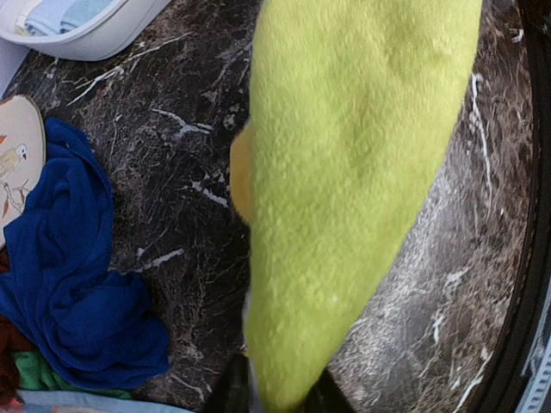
Q: right or left: the towel at pixel (84, 314) position relative to gripper in the photo?
A: left
Q: Which way do you shift the gripper sideways to widen the gap between it and the white basin at pixel (114, 29)?
A: right
